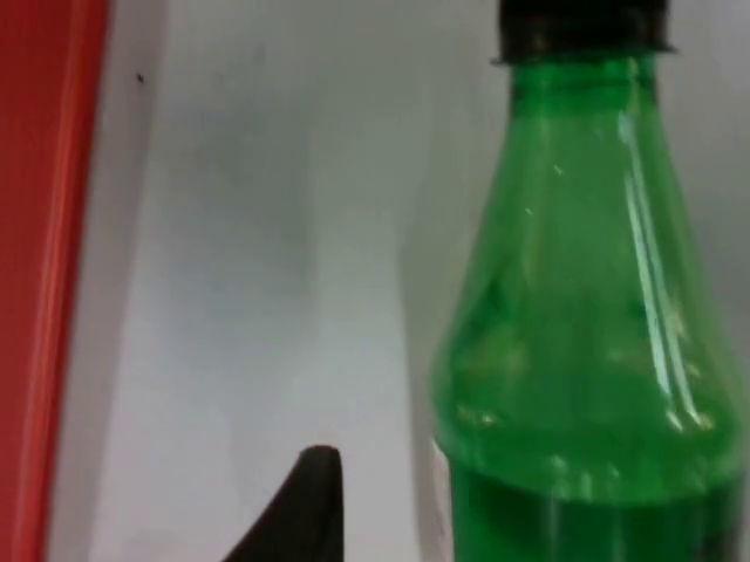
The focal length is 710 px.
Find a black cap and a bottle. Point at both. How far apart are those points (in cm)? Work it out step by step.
Black cap: at (537, 28), depth ≈ 15.2 cm
Bottle: at (556, 328), depth ≈ 16.4 cm
Difference across the image ≈ 6.4 cm
Depth difference = 16.4 - 15.2 = 1.2 cm
Distance = sqrt(difference across the image^2 + depth difference^2) = sqrt(6.4^2 + 1.2^2) = 6.5 cm
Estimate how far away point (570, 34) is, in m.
0.150
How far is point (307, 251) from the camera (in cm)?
17.1
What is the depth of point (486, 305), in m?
0.170
